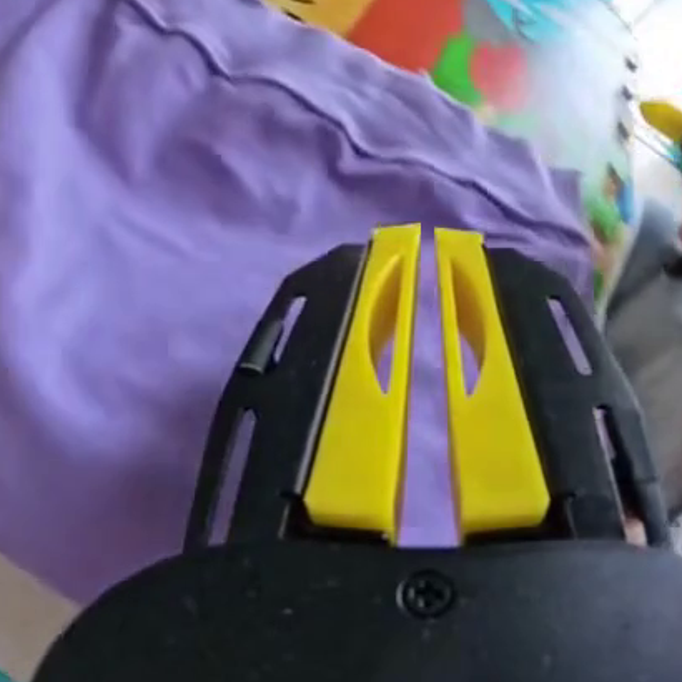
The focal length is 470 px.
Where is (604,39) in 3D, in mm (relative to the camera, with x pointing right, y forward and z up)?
(342, 458, 390)

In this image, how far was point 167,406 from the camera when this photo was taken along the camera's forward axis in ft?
0.795

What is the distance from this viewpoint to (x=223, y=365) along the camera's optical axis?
9.99 inches

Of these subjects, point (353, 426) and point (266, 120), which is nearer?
point (353, 426)

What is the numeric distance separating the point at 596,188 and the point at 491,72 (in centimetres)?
15.4

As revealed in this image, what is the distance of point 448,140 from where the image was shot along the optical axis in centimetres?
30.2

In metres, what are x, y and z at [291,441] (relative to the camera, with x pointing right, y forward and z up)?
(-0.008, 0.078, -0.017)

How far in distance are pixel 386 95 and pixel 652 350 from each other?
0.356m

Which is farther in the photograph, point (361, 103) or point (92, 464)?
point (361, 103)

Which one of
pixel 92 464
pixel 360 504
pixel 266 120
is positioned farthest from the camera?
pixel 266 120

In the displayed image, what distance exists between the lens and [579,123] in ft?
1.271

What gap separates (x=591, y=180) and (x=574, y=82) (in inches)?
5.57

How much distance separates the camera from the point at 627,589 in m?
0.048

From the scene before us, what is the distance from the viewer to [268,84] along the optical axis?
11.74 inches

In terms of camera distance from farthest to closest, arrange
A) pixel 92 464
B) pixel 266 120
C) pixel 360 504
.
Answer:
pixel 266 120 → pixel 92 464 → pixel 360 504

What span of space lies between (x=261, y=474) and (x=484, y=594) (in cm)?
3.8

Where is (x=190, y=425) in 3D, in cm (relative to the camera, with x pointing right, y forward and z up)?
(-7.8, 24.2, -4.5)

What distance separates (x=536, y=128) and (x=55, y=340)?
0.409m

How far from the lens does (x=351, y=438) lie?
0.255 ft

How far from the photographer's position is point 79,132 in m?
0.266

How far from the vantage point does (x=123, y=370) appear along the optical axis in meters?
0.242

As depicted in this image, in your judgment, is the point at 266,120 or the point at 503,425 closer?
the point at 503,425

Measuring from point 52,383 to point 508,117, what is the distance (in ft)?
1.311
